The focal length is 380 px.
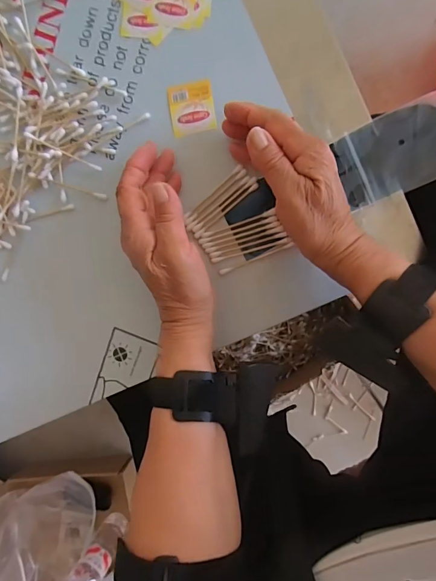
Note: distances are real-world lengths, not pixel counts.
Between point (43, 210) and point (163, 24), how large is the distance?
0.199 m

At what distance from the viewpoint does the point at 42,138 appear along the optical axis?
13.74 inches

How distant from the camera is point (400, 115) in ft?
1.032

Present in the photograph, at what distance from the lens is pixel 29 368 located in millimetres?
385

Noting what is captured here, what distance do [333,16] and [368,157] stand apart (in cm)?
62.3

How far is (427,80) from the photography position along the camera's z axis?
71.5cm

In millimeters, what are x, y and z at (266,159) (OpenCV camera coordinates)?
(34, -92, 269)

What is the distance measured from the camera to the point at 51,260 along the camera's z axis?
14.62 inches

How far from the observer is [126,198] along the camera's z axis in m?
0.289

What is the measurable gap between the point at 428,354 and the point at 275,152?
0.553 feet

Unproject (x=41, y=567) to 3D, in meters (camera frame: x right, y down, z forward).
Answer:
(-0.385, 0.605, 0.840)

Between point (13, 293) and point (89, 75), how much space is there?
0.713 ft

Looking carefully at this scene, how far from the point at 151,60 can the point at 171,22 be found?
0.117 ft

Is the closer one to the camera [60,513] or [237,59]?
[237,59]

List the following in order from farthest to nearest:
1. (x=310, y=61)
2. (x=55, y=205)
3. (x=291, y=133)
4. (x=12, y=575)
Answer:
1. (x=12, y=575)
2. (x=55, y=205)
3. (x=310, y=61)
4. (x=291, y=133)

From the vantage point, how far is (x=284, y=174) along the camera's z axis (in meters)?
0.264

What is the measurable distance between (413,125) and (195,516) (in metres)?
0.336

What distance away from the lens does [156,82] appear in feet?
1.128

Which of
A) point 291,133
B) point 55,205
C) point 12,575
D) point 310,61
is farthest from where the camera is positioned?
point 12,575

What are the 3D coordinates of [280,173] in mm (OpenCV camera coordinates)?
(43, -81, 265)

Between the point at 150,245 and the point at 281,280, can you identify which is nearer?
the point at 150,245

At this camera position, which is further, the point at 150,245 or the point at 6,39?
the point at 6,39

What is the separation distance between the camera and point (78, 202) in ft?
1.183
